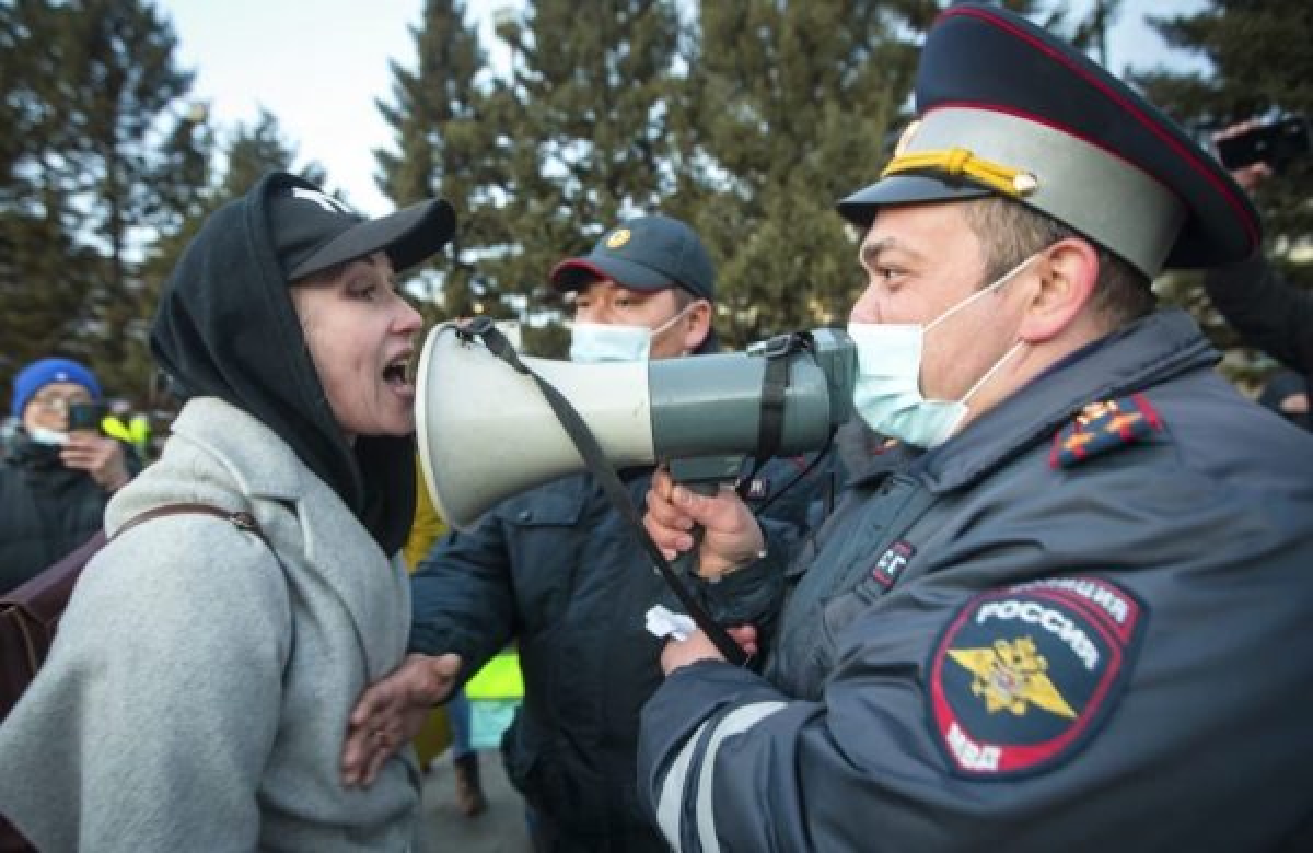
(1) depth from camera for the megaphone
(Unit: inches) Leave out the unit.
Solution: 26.4
(2) depth from camera for the black baseball cap near (346, 230)
(Unit: inches) Leave out the unit.
Solution: 27.8
(3) depth from camera for the blue face mask near (904, 377)
(Unit: inches) Leave out the unit.
Solution: 26.6
(4) depth from camera for the point at (600, 456)
(Unit: inches) Leave out the unit.
Solution: 25.8
(5) depth from camera for the point at (226, 556)
(Unit: inches) Leave out the unit.
Solution: 22.6
(6) depth from camera for the point at (270, 436)
(Unit: inches) Leave out the unit.
Solution: 26.1
(7) dist the blue face mask near (904, 377) to the black baseball cap near (346, 230)? (Unit: inches) Leave out the unit.
Solution: 17.3
